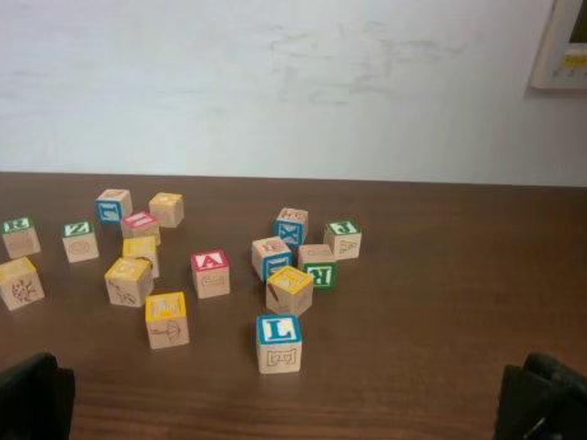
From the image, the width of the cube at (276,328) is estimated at 3.1 cm.
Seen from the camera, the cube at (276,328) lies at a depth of 30.1 cm.
